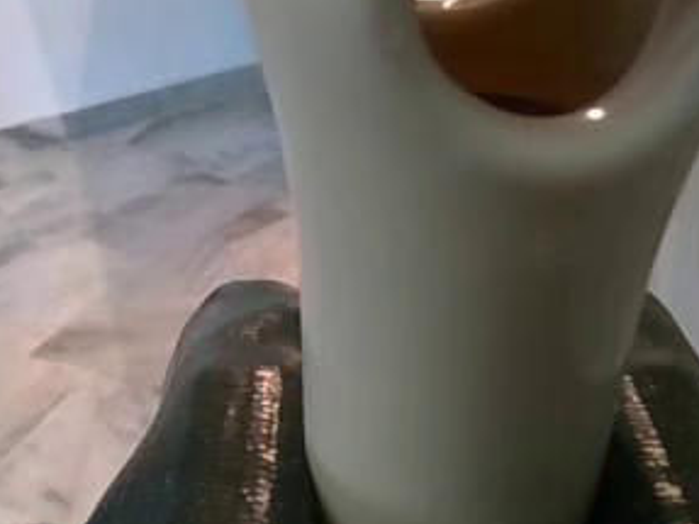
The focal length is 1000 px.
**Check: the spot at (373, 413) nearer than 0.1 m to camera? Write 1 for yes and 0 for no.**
1

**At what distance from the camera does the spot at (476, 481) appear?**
About 0.061 m.

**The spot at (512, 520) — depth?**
About 0.062 m.

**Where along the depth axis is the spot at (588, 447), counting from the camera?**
About 0.062 m.

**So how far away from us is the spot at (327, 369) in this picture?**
About 0.061 m.

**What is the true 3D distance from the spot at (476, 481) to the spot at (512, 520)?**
About 0.004 m.

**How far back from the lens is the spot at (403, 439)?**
About 0.061 m.

